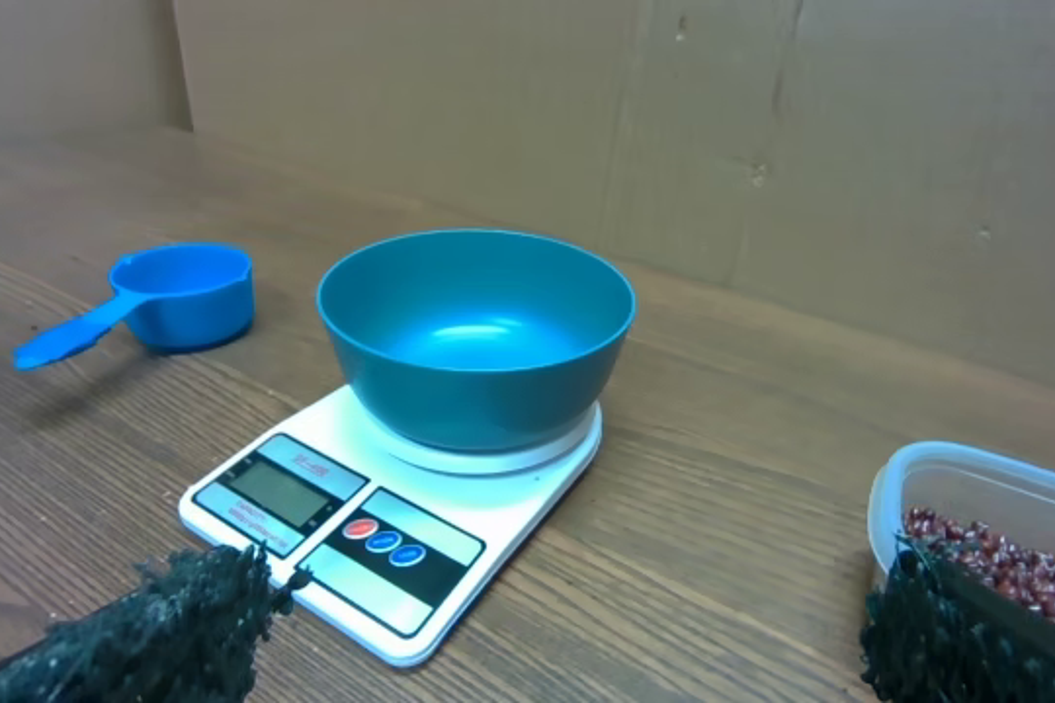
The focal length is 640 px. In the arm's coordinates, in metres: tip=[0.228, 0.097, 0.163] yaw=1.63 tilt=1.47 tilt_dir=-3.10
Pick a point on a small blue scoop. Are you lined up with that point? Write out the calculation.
Small blue scoop: pixel (200, 299)
Spot straight below the gripper: below the picture
Offset right in the picture ≈ -0.241 m
Offset up in the picture ≈ 0.317 m
Picture right, in the arm's axes = (cos(yaw), sin(yaw)) = (cos(1.63), sin(1.63)) = (-0.059, 0.998)
Picture up, in the arm's axes = (-sin(yaw), cos(yaw)) = (-0.998, -0.059)
Move = offset right * picture right + offset up * picture up = -0.241 * (-0.059, 0.998) + 0.317 * (-0.998, -0.059) = (-0.302, -0.259) m
Goal = tip + move = (0.228, 0.097) + (-0.302, -0.259) = (-0.074, -0.162) m
Distance to move = sqrt((-0.302)^2 + (-0.259)^2) = 0.398 m
Lined up (within 0.02 m)? 0.398 >= 0.02, so no
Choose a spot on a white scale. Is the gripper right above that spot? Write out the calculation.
White scale: pixel (403, 518)
Spot straight below the gripper: below the picture
Offset right in the picture ≈ -0.067 m
Offset up in the picture ≈ 0.157 m
Picture right, in the arm's axes = (cos(yaw), sin(yaw)) = (cos(1.63), sin(1.63)) = (-0.059, 0.998)
Picture up, in the arm's axes = (-sin(yaw), cos(yaw)) = (-0.998, -0.059)
Move = offset right * picture right + offset up * picture up = -0.067 * (-0.059, 0.998) + 0.157 * (-0.998, -0.059) = (-0.153, -0.076) m
Goal = tip + move = (0.228, 0.097) + (-0.153, -0.076) = (0.075, 0.021) m
Distance to move = sqrt((-0.153)^2 + (-0.076)^2) = 0.171 m
Lined up (within 0.02 m)? 0.171 >= 0.02, so no
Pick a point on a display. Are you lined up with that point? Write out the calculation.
Display: pixel (264, 485)
Spot straight below the gripper: below the picture
Offset right in the picture ≈ -0.140 m
Offset up in the picture ≈ 0.173 m
Picture right, in the arm's axes = (cos(yaw), sin(yaw)) = (cos(1.63), sin(1.63)) = (-0.059, 0.998)
Picture up, in the arm's axes = (-sin(yaw), cos(yaw)) = (-0.998, -0.059)
Move = offset right * picture right + offset up * picture up = -0.140 * (-0.059, 0.998) + 0.173 * (-0.998, -0.059) = (-0.164, -0.150) m
Goal = tip + move = (0.228, 0.097) + (-0.164, -0.150) = (0.064, -0.053) m
Distance to move = sqrt((-0.164)^2 + (-0.150)^2) = 0.222 m
Lined up (within 0.02 m)? 0.222 >= 0.02, so no
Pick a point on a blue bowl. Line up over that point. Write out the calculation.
Blue bowl: pixel (477, 315)
Spot straight below the gripper: below the picture
Offset right in the picture ≈ -0.054 m
Offset up in the picture ≈ 0.309 m
Picture right, in the arm's axes = (cos(yaw), sin(yaw)) = (cos(1.63), sin(1.63)) = (-0.059, 0.998)
Picture up, in the arm's axes = (-sin(yaw), cos(yaw)) = (-0.998, -0.059)
Move = offset right * picture right + offset up * picture up = -0.054 * (-0.059, 0.998) + 0.309 * (-0.998, -0.059) = (-0.305, -0.072) m
Goal = tip + move = (0.228, 0.097) + (-0.305, -0.072) = (-0.077, 0.025) m
Distance to move = sqrt((-0.305)^2 + (-0.072)^2) = 0.313 m
Lined up to begin with (within 0.02 m)? 0.313 >= 0.02, so no
